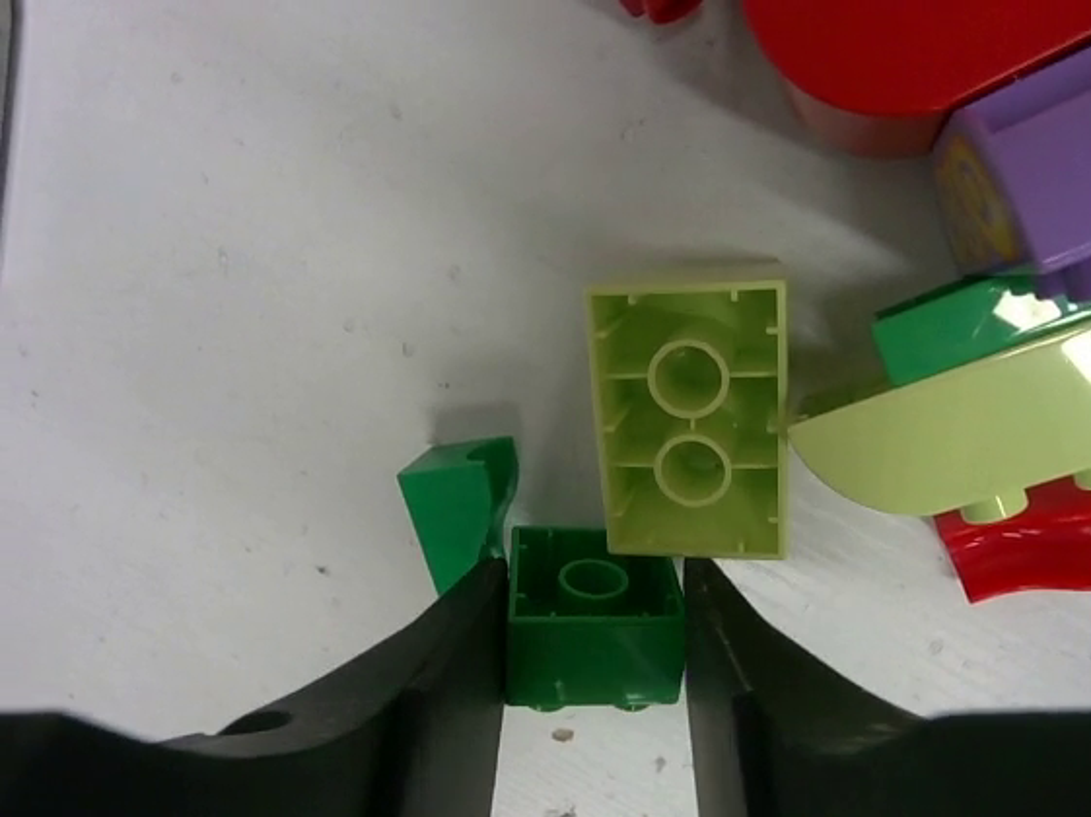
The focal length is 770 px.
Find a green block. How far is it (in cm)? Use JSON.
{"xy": [594, 640], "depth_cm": 12.7}
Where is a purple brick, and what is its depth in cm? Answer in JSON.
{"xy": [1064, 174], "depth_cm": 7.1}
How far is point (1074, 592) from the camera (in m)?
0.15
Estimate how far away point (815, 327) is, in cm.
13.7
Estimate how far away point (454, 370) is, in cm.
15.6
